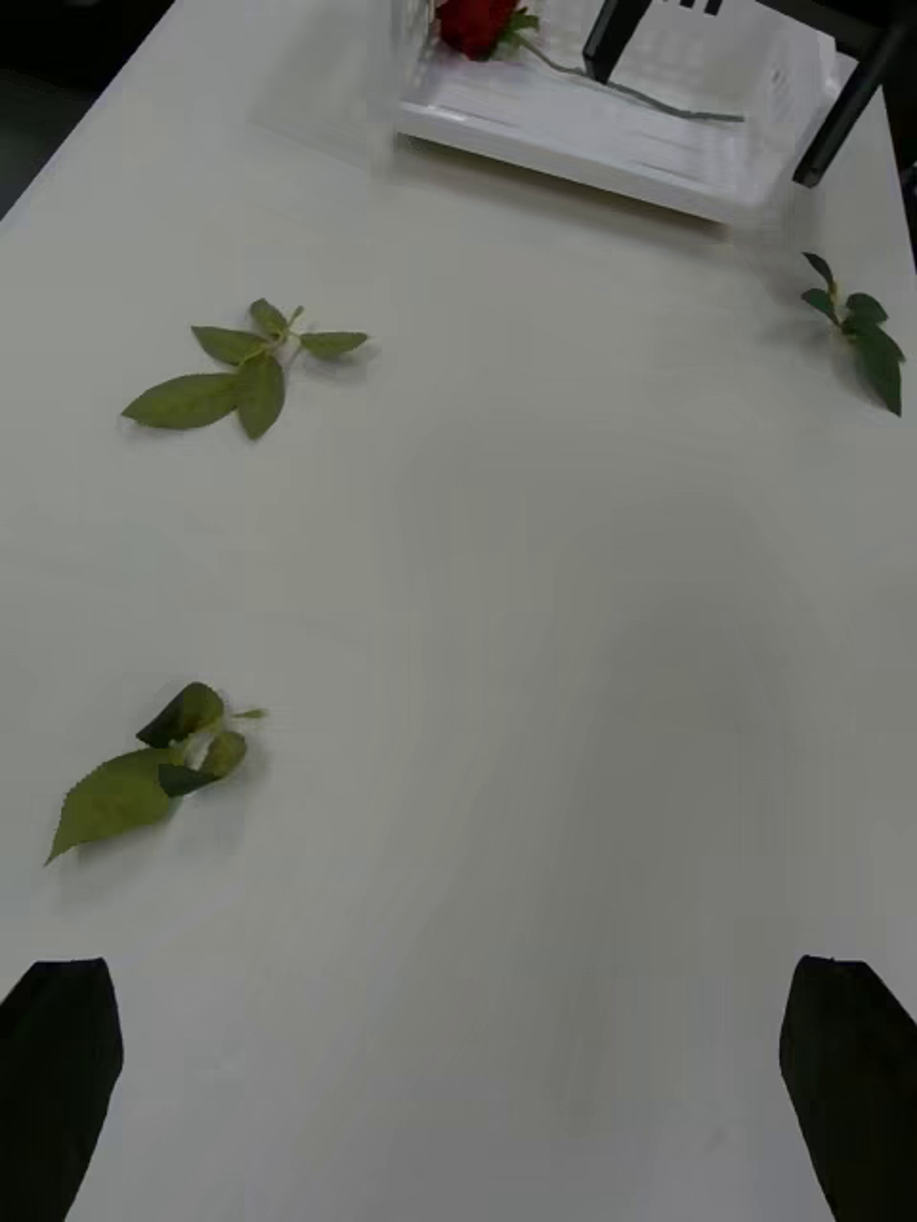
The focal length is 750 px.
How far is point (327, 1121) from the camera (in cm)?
31.7
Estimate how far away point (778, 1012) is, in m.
0.367
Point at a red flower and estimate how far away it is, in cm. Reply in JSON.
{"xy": [474, 21], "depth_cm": 68.7}
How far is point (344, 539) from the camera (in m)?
0.453
